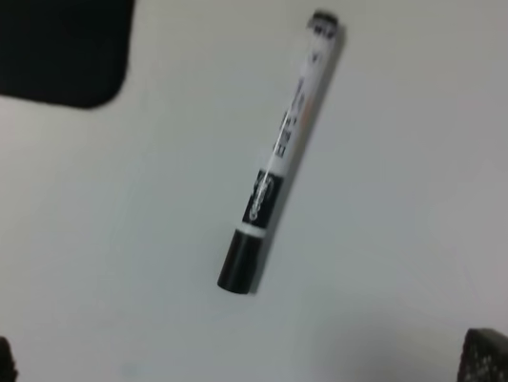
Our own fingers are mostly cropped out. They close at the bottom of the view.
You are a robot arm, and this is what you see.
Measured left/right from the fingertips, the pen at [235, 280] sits 0.8 cm right.
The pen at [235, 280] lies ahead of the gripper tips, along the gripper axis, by 15.7 cm.
